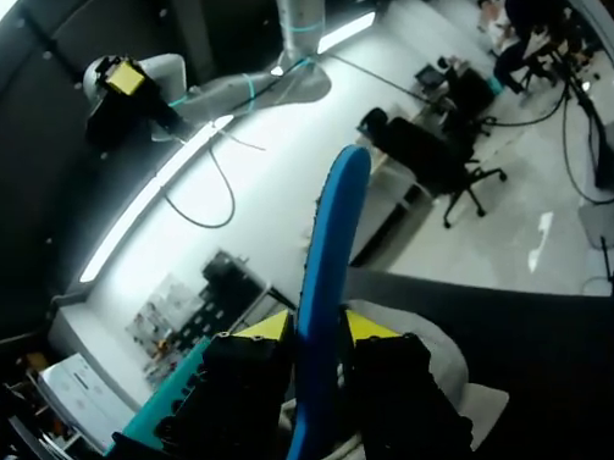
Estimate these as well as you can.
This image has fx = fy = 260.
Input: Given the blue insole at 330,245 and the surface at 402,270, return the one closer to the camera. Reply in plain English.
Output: The blue insole at 330,245 is closest.
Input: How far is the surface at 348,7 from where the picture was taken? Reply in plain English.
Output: Depth: 2.97 m.
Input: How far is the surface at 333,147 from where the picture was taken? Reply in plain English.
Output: Around 3.18 m.
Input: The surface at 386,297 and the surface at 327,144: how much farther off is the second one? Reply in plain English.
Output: Something like 2.80 m.
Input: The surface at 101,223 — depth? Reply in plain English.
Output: Close to 2.50 m.
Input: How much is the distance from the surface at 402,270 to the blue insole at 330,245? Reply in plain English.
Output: 2.22 m
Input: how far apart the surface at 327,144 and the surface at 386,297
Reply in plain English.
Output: ~3.05 m
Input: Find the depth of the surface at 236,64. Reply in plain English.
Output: About 2.86 m from the camera.
